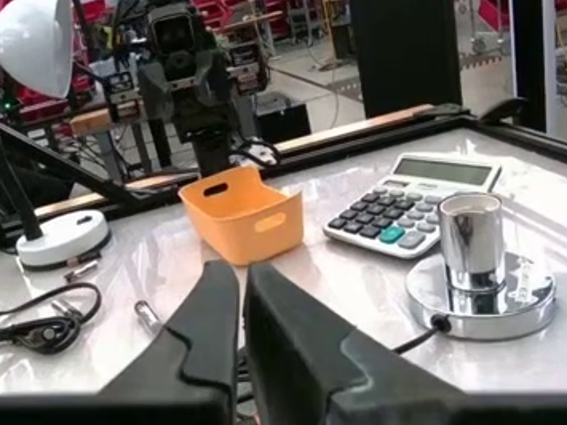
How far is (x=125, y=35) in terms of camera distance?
0.606 meters

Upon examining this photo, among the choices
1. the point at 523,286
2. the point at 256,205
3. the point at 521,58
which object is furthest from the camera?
the point at 521,58

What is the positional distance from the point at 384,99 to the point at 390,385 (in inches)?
106.20

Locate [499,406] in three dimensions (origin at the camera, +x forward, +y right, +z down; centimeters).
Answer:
(4.1, 1.5, 1.4)

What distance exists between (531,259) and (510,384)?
12.3 cm

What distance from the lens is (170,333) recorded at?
73 millimetres

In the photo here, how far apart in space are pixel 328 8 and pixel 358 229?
4.651m

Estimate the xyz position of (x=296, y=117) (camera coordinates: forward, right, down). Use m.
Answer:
(2.457, 0.050, -0.439)

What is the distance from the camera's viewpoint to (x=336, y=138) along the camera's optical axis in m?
0.856

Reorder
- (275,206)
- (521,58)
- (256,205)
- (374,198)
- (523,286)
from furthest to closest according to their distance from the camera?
(521,58), (256,205), (374,198), (275,206), (523,286)

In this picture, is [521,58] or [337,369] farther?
[521,58]

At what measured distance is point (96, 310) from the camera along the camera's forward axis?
505mm

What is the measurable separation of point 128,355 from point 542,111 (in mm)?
2586

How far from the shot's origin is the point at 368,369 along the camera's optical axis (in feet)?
0.223

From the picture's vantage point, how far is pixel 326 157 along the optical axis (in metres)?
0.796

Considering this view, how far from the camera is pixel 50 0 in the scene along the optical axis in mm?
560

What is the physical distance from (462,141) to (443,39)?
1.914m

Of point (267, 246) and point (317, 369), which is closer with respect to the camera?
point (317, 369)

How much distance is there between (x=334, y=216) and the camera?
0.615 meters

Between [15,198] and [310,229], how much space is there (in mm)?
386

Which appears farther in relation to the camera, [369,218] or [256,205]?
[256,205]

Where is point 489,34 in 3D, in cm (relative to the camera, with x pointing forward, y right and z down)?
(522.5, 188.8, -166.7)

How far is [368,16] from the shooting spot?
247.0cm
